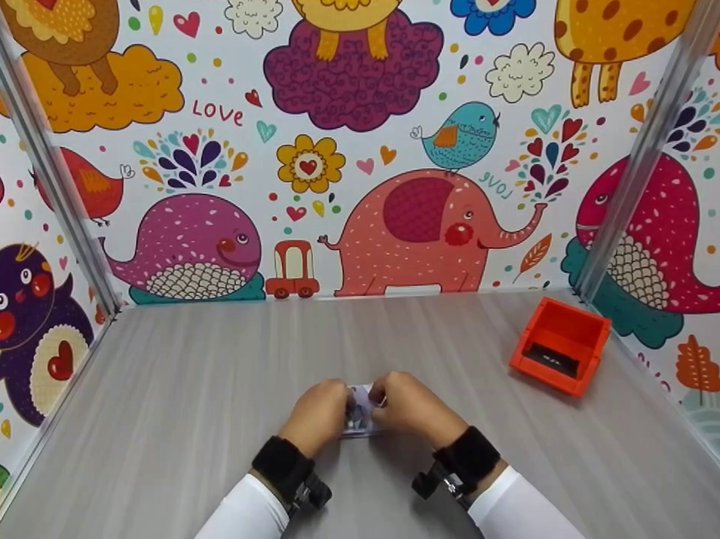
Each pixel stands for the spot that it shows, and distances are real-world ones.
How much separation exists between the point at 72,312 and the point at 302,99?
68.9 centimetres

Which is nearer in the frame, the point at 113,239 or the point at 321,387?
the point at 321,387

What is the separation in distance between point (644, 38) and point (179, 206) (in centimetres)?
93.9

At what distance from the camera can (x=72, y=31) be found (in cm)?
61.8

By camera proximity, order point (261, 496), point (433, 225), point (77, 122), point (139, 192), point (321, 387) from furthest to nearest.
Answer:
1. point (433, 225)
2. point (139, 192)
3. point (77, 122)
4. point (321, 387)
5. point (261, 496)

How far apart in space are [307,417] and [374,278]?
1.554 feet

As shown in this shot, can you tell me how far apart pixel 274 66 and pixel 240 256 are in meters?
0.428

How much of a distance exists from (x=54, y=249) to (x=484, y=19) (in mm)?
946

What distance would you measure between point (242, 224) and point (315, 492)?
56.3cm

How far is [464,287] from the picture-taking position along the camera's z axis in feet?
3.428

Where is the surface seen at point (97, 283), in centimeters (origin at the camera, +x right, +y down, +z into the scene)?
(-63.8, 3.4, 88.9)

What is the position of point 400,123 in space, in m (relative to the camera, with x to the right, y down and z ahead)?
(0.079, -0.289, 0.788)

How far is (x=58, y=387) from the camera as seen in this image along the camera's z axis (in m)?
0.768

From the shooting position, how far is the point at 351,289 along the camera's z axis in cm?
101.1

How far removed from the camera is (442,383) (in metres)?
0.791

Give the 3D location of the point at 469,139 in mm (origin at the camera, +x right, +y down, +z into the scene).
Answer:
(217, -262, 818)

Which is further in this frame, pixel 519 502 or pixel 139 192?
pixel 139 192

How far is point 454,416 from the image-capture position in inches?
22.99

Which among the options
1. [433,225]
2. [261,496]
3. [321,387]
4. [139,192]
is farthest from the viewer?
[433,225]

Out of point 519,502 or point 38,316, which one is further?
point 38,316

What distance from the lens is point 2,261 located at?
2.084ft

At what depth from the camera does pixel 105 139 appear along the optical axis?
733 millimetres

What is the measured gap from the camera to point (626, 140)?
2.823 ft
